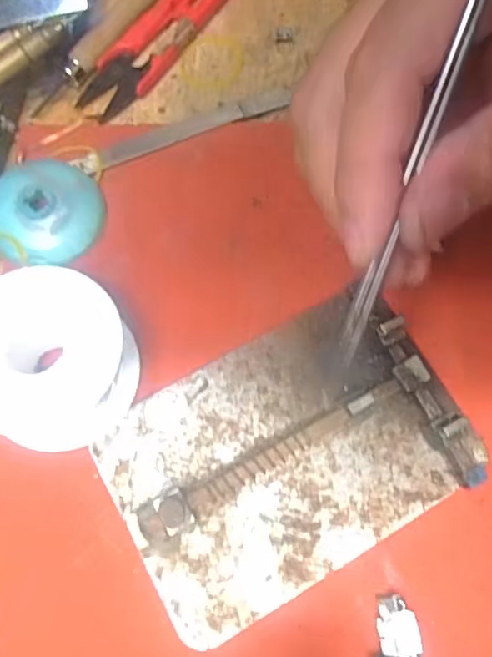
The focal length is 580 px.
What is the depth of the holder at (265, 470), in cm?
19.4
